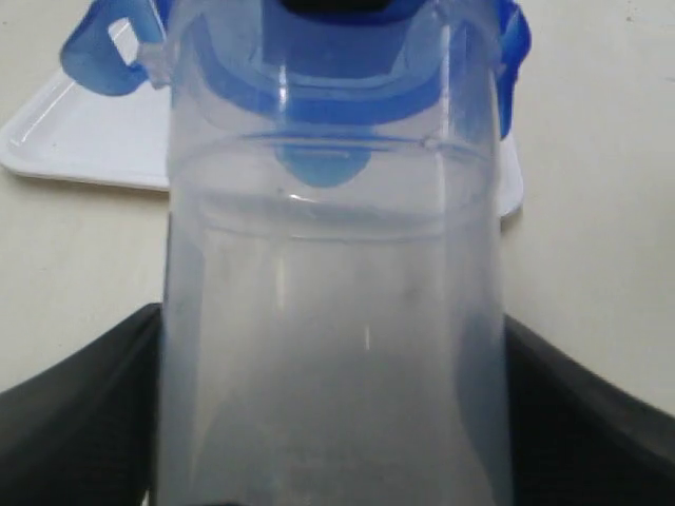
Input: What's the distance from my viewpoint to the spot at 671,335?
(1) 20.1 cm
(2) 95.5 cm
(3) 43.9 cm
Output: (1) 20.1 cm
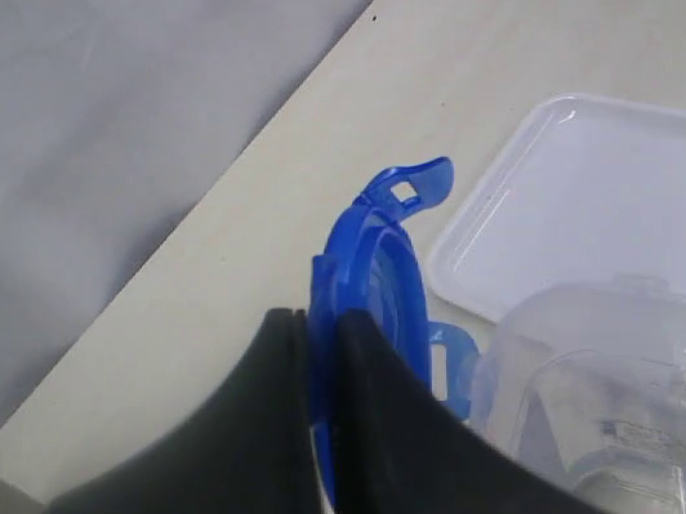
Input: What's the distance from my viewpoint to the white tray @ 615,180?
(1) 79.7 cm
(2) 11.9 cm
(3) 42.2 cm
(4) 22.4 cm
Output: (3) 42.2 cm
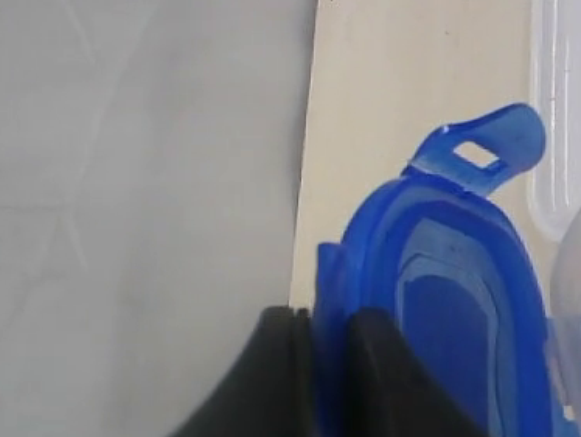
Input: What's the distance from my viewpoint to the spot at 41,103?
(1) 10.7 cm
(2) 51.9 cm
(3) 114.2 cm
(4) 23.6 cm
Output: (2) 51.9 cm
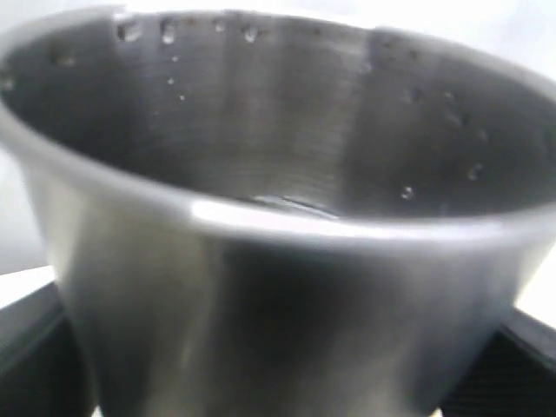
Input: What's the distance from my viewpoint to the spot at 476,44?
(1) 129.5 cm
(2) 29.2 cm
(3) 61.5 cm
Output: (2) 29.2 cm
